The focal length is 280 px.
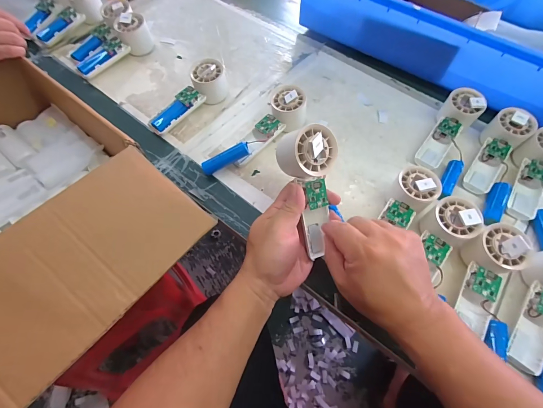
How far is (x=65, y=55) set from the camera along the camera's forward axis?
54.7cm

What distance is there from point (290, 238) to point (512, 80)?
480 mm

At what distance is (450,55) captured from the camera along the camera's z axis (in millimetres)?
497

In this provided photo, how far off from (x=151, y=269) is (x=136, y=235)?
0.146ft

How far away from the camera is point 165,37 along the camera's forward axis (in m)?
0.597

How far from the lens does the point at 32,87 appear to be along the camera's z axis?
1.623ft

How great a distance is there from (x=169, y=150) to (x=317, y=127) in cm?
26.0

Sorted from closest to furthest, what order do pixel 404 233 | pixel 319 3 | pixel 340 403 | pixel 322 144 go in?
1. pixel 404 233
2. pixel 322 144
3. pixel 319 3
4. pixel 340 403

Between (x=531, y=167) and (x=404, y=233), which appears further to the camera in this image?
(x=531, y=167)

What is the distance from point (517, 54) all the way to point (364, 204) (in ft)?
1.119

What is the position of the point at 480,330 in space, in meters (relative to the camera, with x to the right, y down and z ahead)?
(0.242, 0.146, 0.328)

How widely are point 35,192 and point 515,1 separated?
1.069 metres

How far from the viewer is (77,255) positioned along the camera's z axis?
0.298 meters

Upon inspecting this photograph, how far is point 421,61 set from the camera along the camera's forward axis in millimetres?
540

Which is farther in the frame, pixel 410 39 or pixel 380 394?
pixel 380 394

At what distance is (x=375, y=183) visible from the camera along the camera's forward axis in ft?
1.448

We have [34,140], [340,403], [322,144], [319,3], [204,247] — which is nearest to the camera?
[322,144]

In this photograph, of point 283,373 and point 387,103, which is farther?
point 283,373

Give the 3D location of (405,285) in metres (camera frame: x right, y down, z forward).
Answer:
(0.119, 0.072, 0.252)

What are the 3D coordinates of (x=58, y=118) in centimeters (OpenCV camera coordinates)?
(-37.8, -15.2, 50.3)

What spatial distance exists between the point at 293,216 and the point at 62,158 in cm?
40.6

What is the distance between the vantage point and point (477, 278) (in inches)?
13.43

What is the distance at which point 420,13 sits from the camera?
1.578 ft
